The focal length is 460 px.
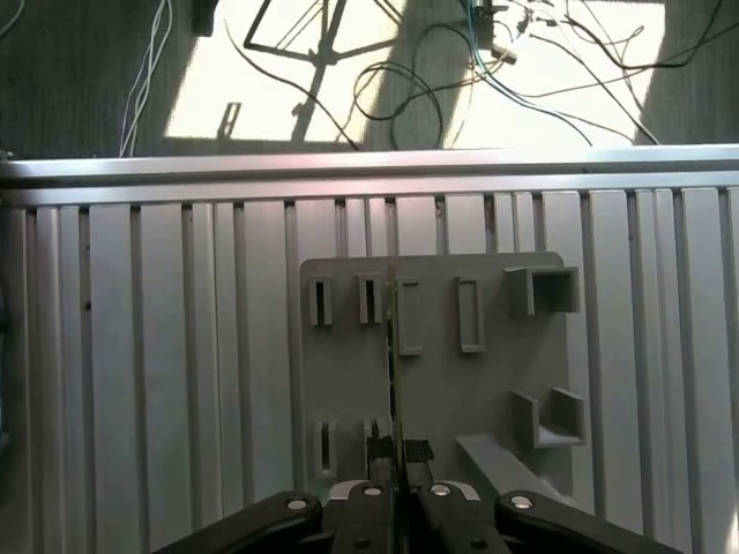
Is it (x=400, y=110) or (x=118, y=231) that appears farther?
(x=400, y=110)

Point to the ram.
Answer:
(394,369)

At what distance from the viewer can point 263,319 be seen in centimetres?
35.6

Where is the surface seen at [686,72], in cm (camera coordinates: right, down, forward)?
(89.5, -59.4, 126.8)

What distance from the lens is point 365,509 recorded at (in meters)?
0.103

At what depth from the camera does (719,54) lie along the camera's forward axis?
1275 mm

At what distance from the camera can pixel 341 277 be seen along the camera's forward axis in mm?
351

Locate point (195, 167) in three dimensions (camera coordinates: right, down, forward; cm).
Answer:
(-13.4, -9.1, 35.6)

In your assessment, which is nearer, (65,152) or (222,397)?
(222,397)

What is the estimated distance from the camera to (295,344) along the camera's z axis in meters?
0.356

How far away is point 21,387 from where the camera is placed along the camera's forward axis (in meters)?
0.345

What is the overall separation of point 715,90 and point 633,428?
1357 millimetres

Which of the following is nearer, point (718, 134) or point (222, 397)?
point (222, 397)

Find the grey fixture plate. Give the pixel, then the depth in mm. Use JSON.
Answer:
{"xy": [485, 381], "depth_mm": 355}

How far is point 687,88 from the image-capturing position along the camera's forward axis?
1268 millimetres

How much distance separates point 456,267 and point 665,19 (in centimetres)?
139.6

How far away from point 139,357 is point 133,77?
3.689 ft

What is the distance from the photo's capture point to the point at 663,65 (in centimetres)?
126.4

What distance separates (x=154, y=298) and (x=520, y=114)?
1.162 metres
